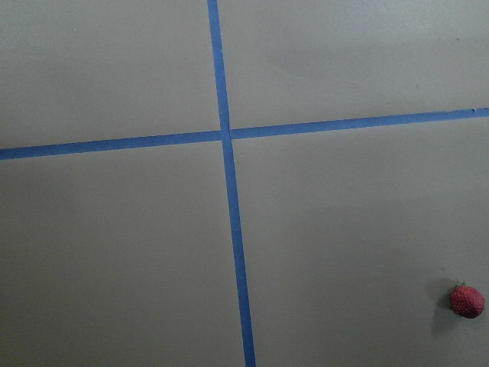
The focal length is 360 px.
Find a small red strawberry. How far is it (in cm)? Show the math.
Position in the image: (466, 298)
Endpoints: (460, 315), (473, 288)
Size in the image = sqrt((473 - 460)^2 + (315 - 288)^2) = 30 px
Physical size ≈ 3.0 cm
Depth = focal length * physical size / size in the image = 360 * 3.0 / 30 = 36.0 cm
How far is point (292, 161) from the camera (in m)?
0.352
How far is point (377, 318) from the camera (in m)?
0.352
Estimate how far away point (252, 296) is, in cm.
34.1
